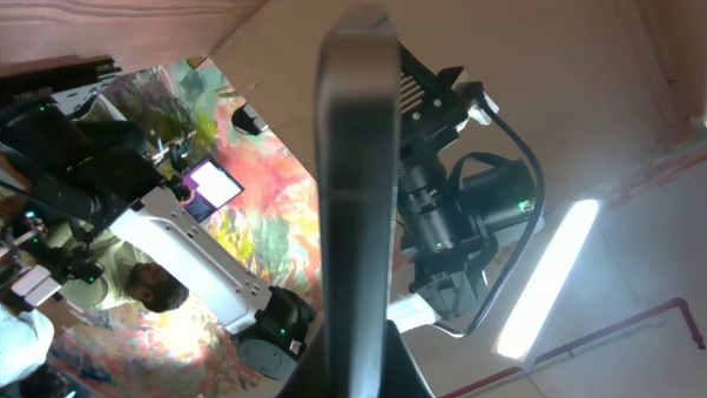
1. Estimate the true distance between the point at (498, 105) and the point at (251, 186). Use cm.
207.5 centimeters
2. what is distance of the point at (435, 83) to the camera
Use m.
0.289 meters
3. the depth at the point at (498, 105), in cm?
85.3 centimeters
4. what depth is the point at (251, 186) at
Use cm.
265.0 centimeters
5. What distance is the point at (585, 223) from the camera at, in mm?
2071 millimeters
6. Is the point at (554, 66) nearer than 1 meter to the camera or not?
yes
